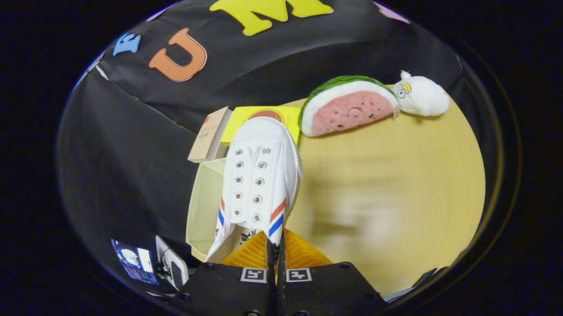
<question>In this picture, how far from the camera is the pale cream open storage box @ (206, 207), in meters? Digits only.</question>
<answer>0.384</answer>
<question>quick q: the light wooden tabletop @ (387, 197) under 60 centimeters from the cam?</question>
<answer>Yes.</answer>
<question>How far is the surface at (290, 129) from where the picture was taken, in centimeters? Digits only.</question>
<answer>45.3</answer>
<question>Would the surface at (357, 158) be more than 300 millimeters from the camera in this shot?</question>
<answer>Yes.</answer>
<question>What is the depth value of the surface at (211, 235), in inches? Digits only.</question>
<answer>14.3</answer>
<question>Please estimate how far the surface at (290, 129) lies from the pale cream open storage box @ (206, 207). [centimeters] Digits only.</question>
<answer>37.3</answer>
